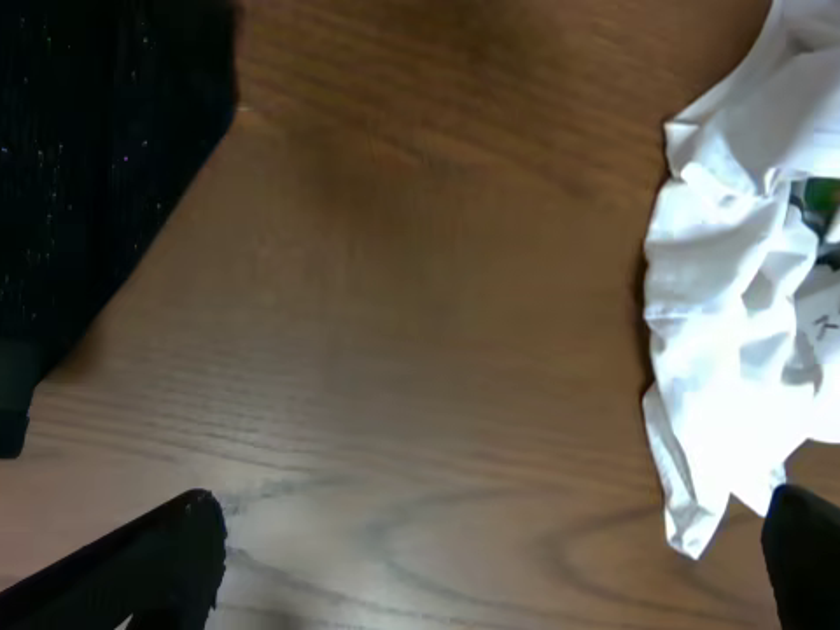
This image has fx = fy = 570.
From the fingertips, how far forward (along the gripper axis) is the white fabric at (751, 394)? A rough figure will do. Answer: About 22 cm along the axis.
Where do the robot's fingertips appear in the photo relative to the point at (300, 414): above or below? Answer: In the photo, the robot's fingertips are below the point at (300, 414).
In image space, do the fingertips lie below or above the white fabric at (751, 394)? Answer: In the photo, the fingertips are below the white fabric at (751, 394).
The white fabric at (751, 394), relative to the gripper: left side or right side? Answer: That's right.
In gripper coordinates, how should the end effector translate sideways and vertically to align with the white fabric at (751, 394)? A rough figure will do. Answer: Shift 16 cm to the right and 12 cm down.
